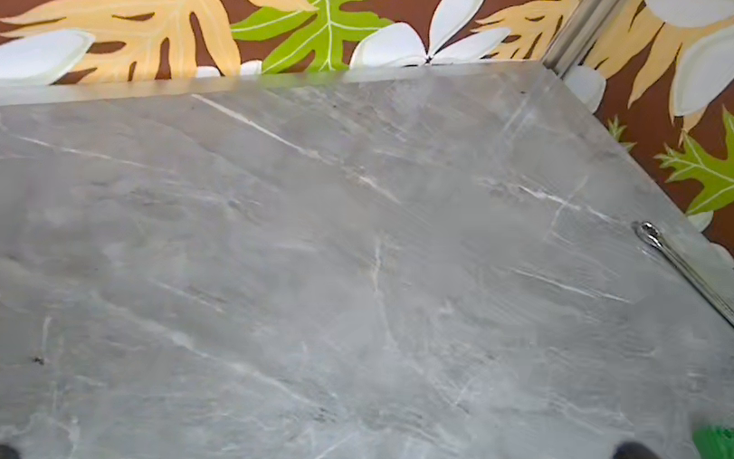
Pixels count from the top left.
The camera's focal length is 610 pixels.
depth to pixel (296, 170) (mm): 511
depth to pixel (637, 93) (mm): 788
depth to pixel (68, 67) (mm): 480
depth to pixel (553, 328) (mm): 525
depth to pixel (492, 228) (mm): 567
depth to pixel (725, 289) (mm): 650
